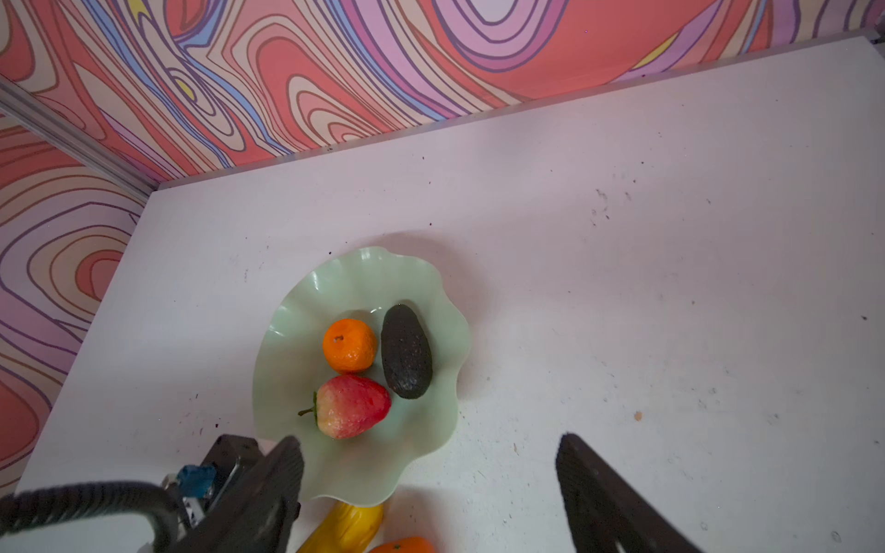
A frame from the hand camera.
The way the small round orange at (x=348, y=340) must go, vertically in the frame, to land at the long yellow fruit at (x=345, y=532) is down.
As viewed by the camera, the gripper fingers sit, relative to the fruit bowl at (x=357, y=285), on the right.
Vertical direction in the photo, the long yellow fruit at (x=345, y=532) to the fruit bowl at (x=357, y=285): up.
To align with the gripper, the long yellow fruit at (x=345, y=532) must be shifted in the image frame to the right.
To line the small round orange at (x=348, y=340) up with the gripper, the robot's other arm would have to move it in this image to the right.
